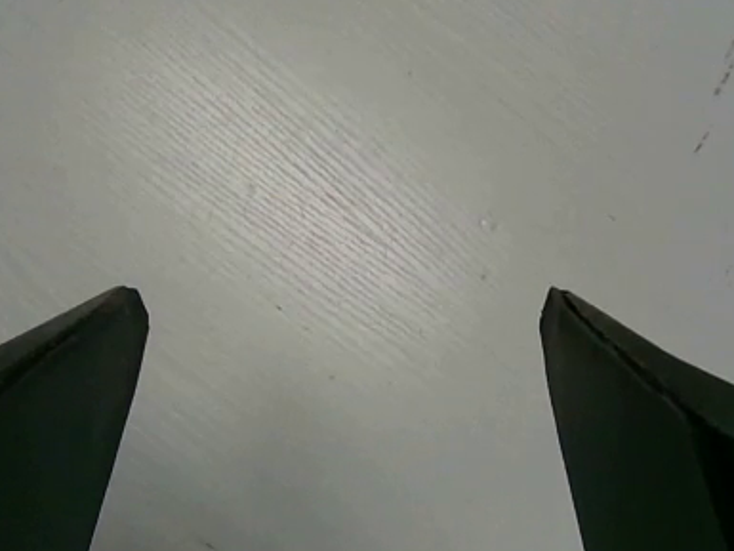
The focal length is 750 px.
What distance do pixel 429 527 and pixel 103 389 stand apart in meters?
0.218

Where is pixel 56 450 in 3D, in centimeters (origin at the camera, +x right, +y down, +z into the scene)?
(-4.6, 2.6, 11.2)

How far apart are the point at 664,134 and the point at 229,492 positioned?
25.5 centimetres

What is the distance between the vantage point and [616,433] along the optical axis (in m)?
0.109

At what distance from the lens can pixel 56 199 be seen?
30.5 cm

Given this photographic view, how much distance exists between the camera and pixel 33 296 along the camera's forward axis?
301mm

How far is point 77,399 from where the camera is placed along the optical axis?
0.119 meters

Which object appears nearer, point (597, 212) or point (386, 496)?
point (386, 496)

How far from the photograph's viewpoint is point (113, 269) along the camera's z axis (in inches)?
12.06

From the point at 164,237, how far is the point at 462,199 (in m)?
0.130

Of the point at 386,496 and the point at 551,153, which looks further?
the point at 551,153

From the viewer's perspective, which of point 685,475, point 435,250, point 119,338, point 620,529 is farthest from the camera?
point 435,250

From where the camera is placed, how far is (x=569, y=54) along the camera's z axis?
34.8cm

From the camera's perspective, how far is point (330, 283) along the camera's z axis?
320 mm

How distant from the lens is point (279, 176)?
0.321m

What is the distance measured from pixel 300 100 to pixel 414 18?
6.7 centimetres

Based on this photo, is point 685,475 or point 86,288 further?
point 86,288

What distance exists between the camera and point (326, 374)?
31.6cm

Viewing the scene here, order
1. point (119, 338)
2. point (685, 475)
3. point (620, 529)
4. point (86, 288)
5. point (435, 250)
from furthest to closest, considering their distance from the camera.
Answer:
1. point (435, 250)
2. point (86, 288)
3. point (119, 338)
4. point (620, 529)
5. point (685, 475)

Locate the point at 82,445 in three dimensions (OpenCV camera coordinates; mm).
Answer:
(-46, 27, 122)

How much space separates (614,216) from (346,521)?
0.181 metres

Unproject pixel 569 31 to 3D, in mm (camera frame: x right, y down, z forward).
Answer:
(97, -117, 349)

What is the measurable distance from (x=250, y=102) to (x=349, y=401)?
13.5 cm
